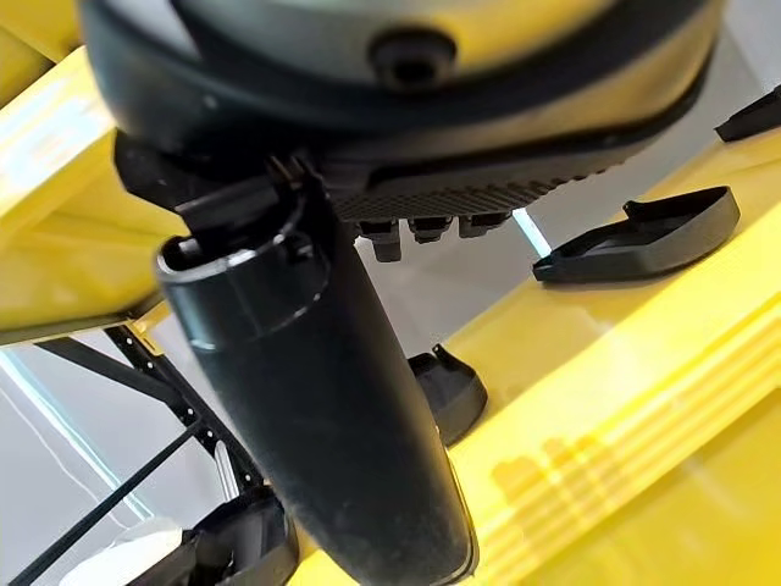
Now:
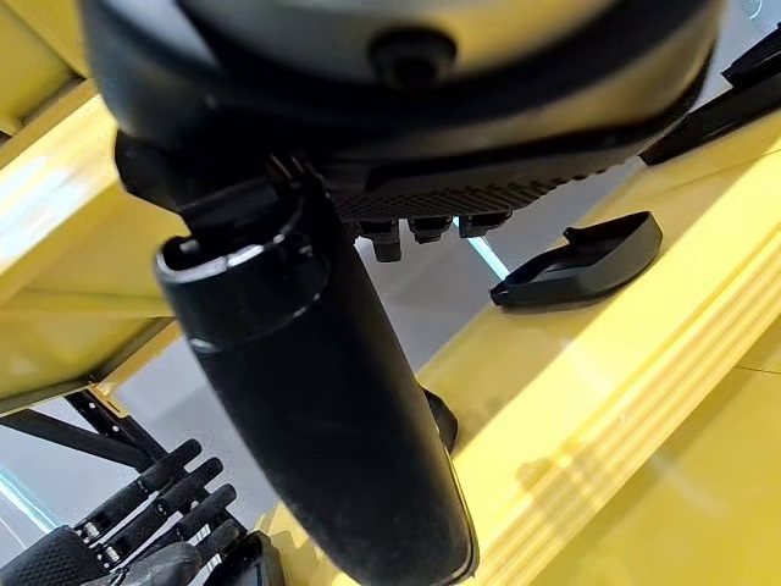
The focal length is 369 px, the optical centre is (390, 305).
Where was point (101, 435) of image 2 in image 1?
[136, 369]
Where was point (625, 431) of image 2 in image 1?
[672, 422]
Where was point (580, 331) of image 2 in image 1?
[625, 315]
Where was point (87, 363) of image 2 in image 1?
[126, 300]
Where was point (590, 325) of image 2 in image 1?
[637, 310]
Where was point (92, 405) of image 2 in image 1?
[129, 341]
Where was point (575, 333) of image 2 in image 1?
[620, 317]
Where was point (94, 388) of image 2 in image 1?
[131, 325]
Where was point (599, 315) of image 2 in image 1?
[650, 300]
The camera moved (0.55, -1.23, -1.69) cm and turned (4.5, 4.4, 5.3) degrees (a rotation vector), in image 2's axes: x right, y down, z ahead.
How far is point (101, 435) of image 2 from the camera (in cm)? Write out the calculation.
In image 1: (136, 369)
Lens distortion: small
With the camera's turn undone = (136, 369) rotated by (-4.5, -4.4, -5.3) degrees = (95, 431)
Parallax in x = 95 − 101 = -6 px, too small to triangulate
Depth ≈ 55.6 cm
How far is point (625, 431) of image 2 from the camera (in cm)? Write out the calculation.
In image 1: (672, 422)
Lens distortion: small
With the camera's turn undone = (672, 422) rotated by (-4.5, -4.4, -5.3) degrees = (646, 422)
Parallax in x = 646 − 625 = 21 px
Pixels from centre = 646 − 390 = 256 px
Depth = (focal length × move right − pixels from centre × move ahead) / parallax = (369 × 0.55 − 256 × (-1.69)) / 21 = (202.95 − (-432.64)) / 21 = 635.59 / 21 = 30.3 cm
